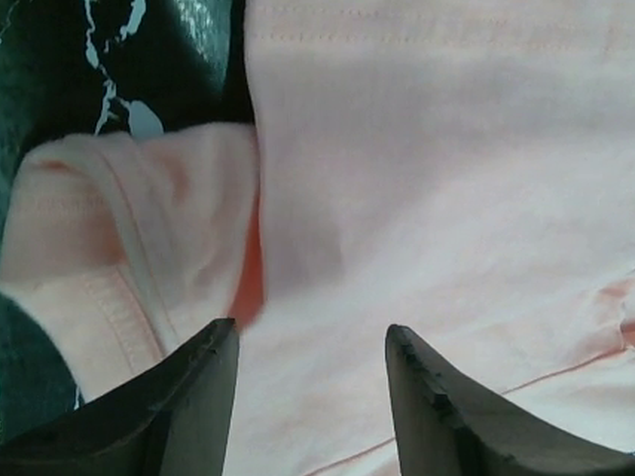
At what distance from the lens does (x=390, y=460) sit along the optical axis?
10.45 inches

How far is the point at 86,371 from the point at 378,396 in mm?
116

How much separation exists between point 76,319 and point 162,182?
0.172 ft

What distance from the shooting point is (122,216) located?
0.448 ft

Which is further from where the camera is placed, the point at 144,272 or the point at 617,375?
the point at 617,375

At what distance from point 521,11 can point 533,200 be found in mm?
63

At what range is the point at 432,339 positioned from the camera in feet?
0.710

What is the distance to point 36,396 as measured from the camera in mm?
184

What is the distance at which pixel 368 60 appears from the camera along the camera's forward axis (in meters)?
0.163

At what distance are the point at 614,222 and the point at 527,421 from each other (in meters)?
0.171

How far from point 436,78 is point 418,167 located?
0.026 meters

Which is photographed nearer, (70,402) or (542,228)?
(70,402)

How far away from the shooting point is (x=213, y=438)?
0.114 meters

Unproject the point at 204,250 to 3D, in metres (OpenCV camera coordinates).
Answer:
(-0.029, 0.003, 0.151)

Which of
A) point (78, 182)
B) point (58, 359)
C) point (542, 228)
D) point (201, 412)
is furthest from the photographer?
point (542, 228)

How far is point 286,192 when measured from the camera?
15.5 centimetres

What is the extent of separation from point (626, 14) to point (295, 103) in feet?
0.407

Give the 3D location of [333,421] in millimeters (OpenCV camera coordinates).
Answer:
(7, 74, 230)

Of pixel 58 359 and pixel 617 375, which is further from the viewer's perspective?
pixel 617 375

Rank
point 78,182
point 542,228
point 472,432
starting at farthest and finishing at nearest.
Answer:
point 542,228
point 78,182
point 472,432

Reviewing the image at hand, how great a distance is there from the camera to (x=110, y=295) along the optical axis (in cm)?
16.2

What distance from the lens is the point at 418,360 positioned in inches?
4.38

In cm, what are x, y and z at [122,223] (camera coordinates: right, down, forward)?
(-4.6, -0.3, 13.7)
